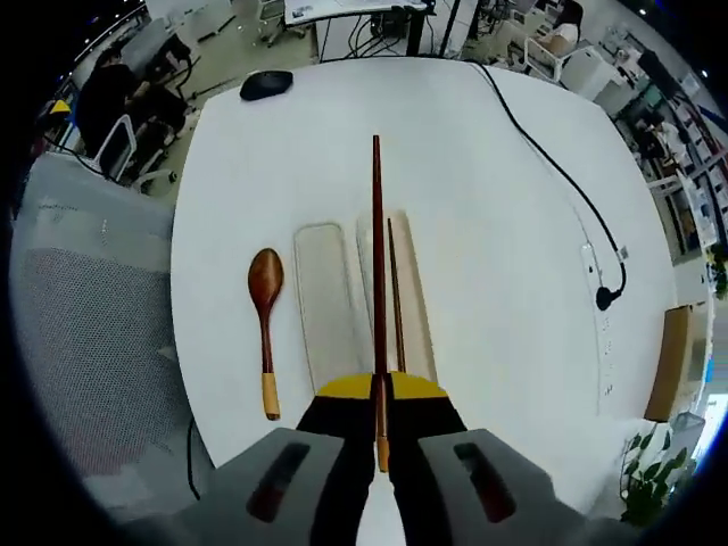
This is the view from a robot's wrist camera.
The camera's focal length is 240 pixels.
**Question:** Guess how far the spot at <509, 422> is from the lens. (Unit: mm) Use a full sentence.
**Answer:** Along the camera's viewing axis, the spot at <509, 422> is 209 mm out.

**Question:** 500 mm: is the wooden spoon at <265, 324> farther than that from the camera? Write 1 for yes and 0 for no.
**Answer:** 0

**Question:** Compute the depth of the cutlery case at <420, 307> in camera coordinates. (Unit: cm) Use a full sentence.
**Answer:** The depth of the cutlery case at <420, 307> is 22.7 cm.

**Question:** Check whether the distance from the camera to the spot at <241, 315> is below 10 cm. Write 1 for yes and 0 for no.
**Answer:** 0

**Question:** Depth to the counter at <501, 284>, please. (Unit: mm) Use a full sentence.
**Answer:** The range from the camera to the counter at <501, 284> is 247 mm.

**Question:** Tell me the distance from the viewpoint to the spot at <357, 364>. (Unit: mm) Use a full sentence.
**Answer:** Looking through the camera, the spot at <357, 364> is about 221 mm away.

